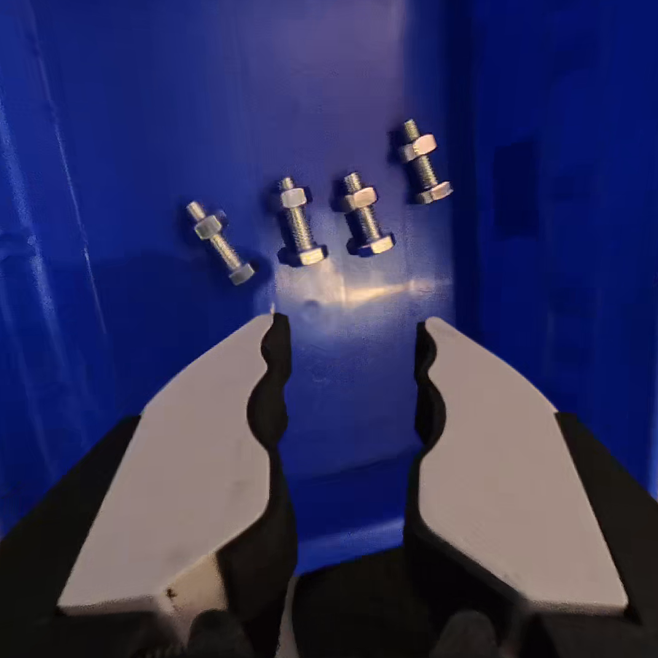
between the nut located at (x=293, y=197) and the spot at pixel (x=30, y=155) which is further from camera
the nut located at (x=293, y=197)
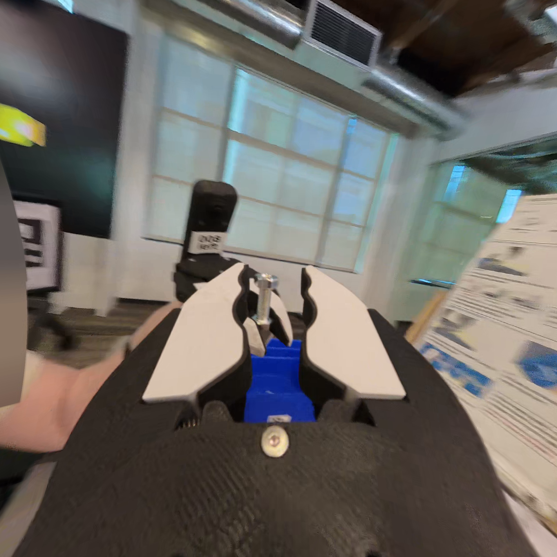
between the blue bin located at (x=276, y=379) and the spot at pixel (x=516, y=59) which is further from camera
the spot at pixel (x=516, y=59)
